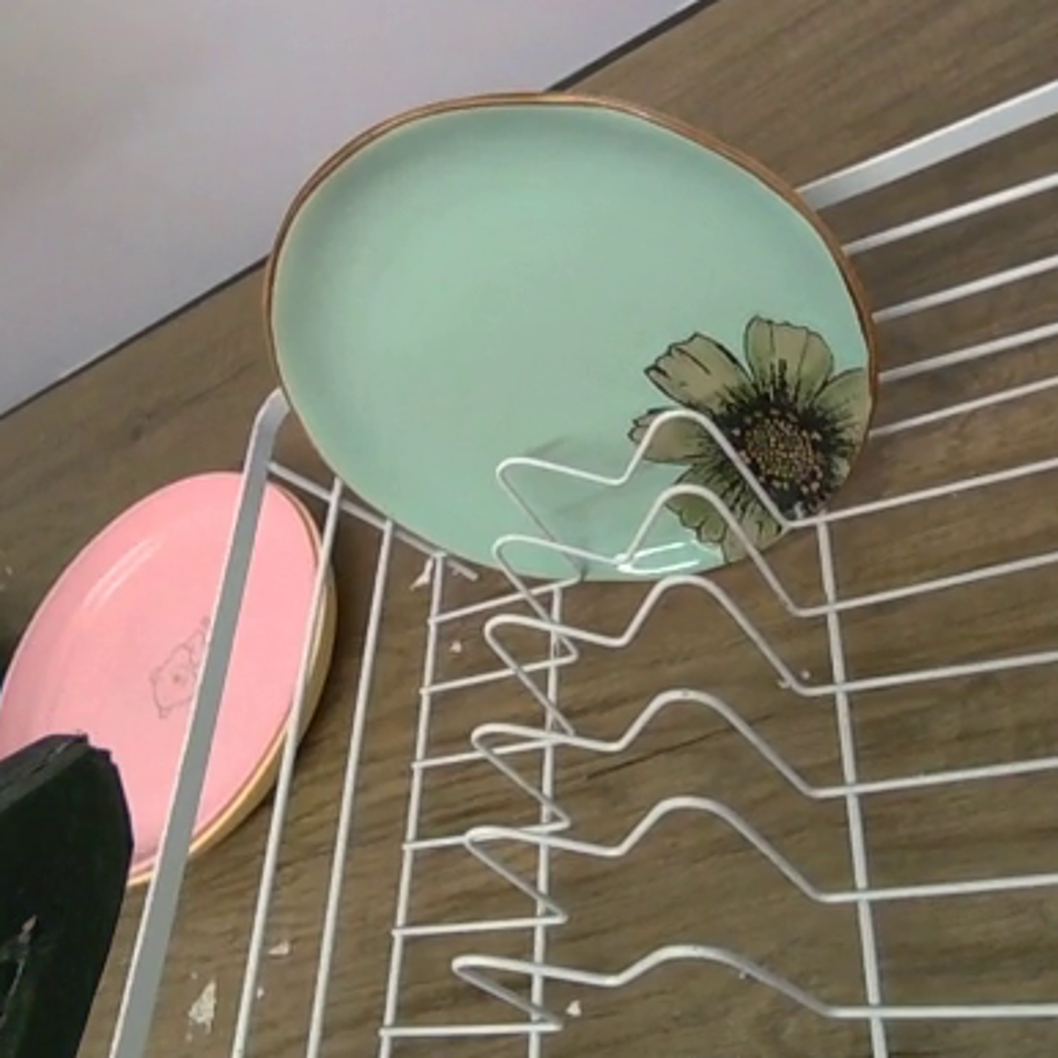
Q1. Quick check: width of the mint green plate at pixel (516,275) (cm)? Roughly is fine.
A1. 19 cm.

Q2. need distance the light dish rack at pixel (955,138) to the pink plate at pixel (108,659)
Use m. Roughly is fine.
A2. 0.48 m.

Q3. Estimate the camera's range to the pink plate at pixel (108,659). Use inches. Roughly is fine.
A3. 22 in.

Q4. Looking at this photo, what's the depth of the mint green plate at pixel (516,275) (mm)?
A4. 338 mm.

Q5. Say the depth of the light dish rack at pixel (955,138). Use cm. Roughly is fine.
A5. 31 cm.

